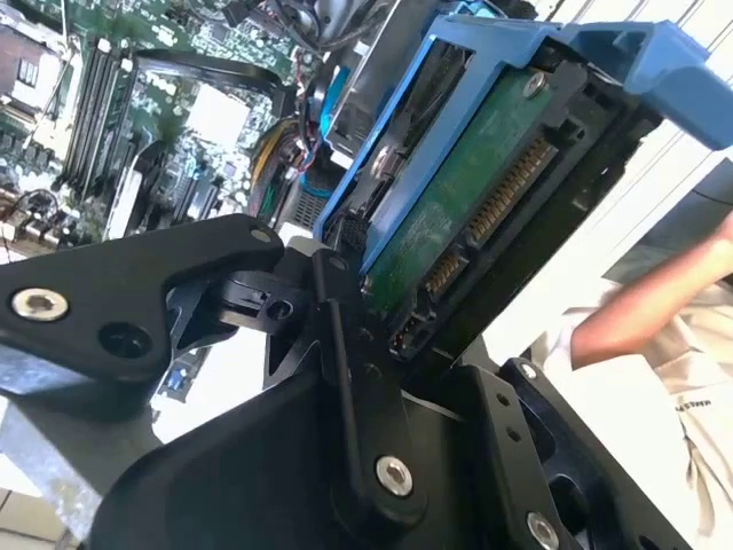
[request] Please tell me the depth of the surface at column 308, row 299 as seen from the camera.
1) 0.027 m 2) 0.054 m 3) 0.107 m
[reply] 3
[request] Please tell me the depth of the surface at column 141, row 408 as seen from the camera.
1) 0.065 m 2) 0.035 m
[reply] 1
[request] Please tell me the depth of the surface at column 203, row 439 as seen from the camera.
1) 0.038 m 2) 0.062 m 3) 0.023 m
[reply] 2
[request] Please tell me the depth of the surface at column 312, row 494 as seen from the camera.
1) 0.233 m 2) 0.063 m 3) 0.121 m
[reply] 2
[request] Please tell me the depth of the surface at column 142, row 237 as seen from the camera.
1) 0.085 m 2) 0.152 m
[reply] 1
